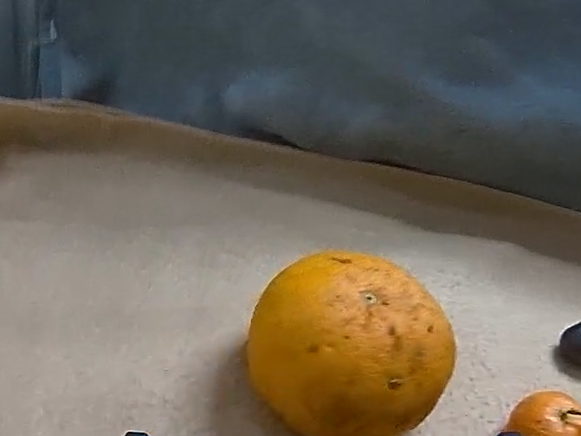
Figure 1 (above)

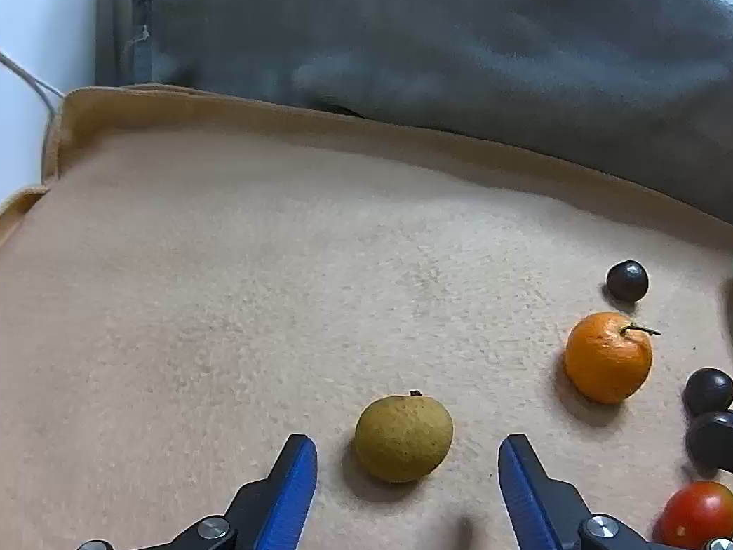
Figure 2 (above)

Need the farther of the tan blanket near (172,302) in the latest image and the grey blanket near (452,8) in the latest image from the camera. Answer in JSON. {"result": "grey blanket"}
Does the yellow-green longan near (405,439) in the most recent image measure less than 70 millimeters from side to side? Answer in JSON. {"result": true}
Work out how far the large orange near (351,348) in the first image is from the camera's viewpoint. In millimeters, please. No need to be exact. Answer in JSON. {"result_mm": 163}
